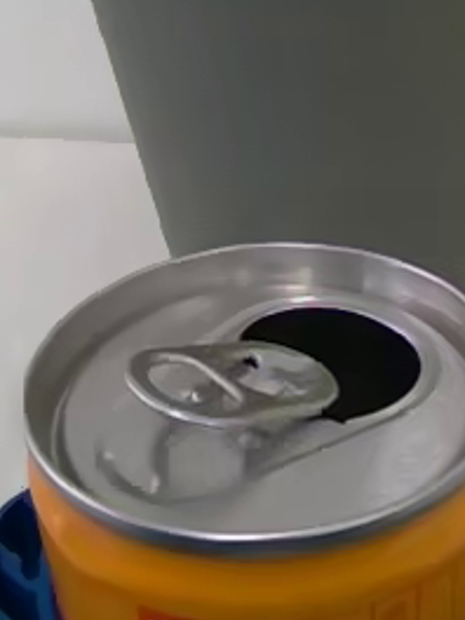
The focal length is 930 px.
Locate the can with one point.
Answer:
(275, 494)

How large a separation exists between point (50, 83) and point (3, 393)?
239 millimetres

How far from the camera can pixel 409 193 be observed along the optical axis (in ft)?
0.84

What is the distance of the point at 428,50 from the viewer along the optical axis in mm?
229

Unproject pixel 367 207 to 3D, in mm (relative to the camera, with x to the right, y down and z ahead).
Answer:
(38, -29, 259)

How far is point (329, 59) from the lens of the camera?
231mm

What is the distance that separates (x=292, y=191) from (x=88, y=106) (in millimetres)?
278

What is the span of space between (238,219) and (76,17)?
25.1cm

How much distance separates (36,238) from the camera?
0.42 metres

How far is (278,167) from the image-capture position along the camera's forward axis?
25.8 cm

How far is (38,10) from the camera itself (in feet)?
1.59

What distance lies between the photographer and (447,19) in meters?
0.22

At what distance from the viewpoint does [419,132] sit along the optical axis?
0.24 m

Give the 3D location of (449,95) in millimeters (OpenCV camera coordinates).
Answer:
(57, -57, 237)
